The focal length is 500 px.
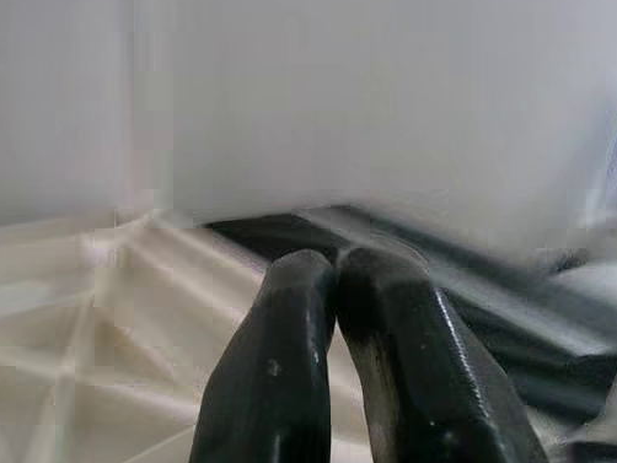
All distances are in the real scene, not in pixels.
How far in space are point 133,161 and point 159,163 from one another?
4.5 cm

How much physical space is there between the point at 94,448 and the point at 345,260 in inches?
8.08

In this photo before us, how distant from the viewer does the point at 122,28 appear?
0.465 m

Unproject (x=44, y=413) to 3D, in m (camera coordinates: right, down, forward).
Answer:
(-0.133, 0.092, 0.236)

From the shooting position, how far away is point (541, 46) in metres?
0.888

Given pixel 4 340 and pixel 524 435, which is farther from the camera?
pixel 4 340

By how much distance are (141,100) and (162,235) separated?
14.0 centimetres

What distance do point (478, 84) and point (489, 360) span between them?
2.842 feet

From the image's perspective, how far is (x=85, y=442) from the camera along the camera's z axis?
0.236m

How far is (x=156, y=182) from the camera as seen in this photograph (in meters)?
0.532

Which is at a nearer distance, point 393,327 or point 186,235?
point 393,327

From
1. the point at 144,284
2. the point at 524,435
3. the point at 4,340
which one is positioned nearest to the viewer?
the point at 524,435

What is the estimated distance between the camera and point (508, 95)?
885 mm

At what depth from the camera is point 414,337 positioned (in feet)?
0.214

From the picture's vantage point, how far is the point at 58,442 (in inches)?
8.83

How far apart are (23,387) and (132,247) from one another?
0.653 ft

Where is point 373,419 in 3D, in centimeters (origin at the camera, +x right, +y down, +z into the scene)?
(1.0, 2.8, 7.2)

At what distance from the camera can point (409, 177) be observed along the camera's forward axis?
2.706 ft

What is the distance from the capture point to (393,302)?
0.071m

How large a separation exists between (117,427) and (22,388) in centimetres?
6.0

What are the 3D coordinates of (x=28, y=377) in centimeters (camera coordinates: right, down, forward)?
(-15.7, 8.2, 26.3)

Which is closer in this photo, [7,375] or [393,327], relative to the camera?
[393,327]

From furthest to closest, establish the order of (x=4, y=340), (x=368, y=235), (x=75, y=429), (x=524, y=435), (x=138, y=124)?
(x=368, y=235)
(x=138, y=124)
(x=4, y=340)
(x=75, y=429)
(x=524, y=435)
